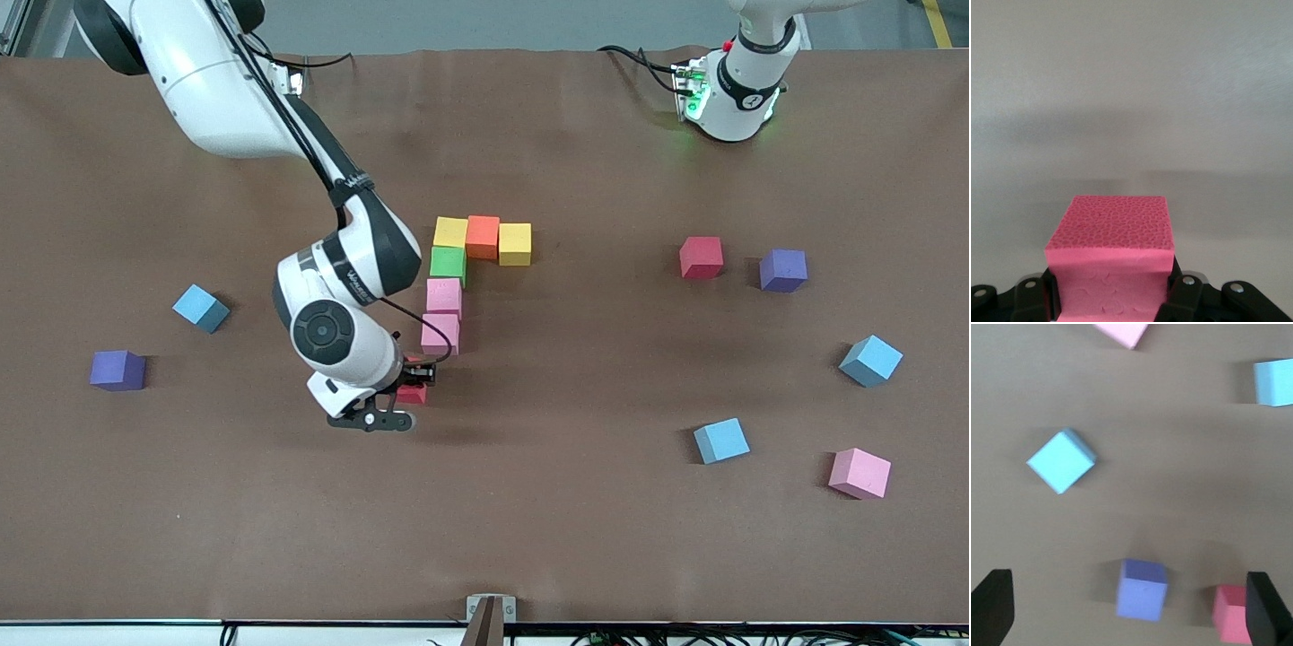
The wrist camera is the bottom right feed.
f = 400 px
**Question:** Determine whether the purple cube at pixel [1142, 588] is wider than 10 centimeters.
(1) Yes
(2) No
**Answer:** 2

**Question:** What's the camera's distance to the purple cube at pixel [1142, 588]?
(1) 55.4 centimeters
(2) 104.3 centimeters
**Answer:** 1

